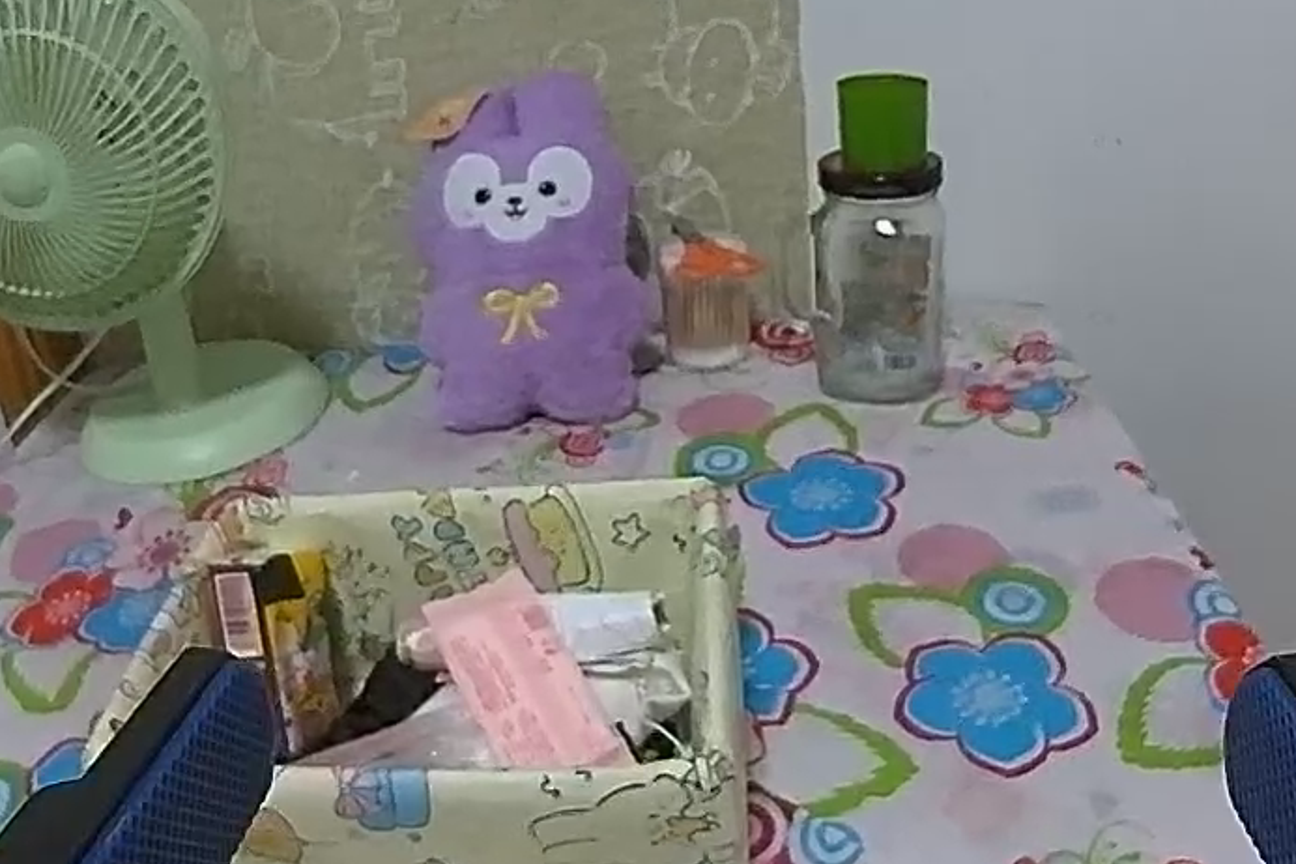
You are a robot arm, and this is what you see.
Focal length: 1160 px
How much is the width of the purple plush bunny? Best guess: 12.2 centimetres.
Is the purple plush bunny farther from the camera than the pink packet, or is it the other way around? The purple plush bunny is the more distant one.
